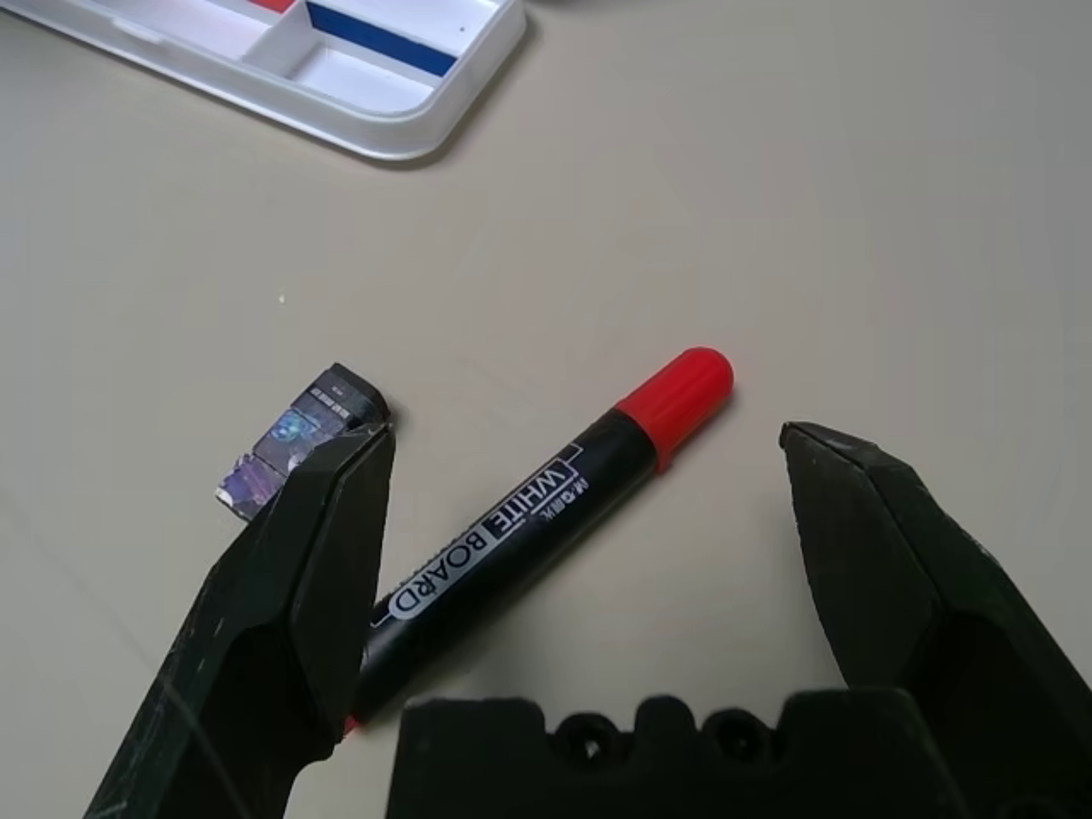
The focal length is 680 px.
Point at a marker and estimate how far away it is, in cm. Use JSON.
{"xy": [529, 529], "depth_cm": 14.9}
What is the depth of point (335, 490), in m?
0.095
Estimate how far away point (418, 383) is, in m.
0.178
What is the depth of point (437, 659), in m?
0.145
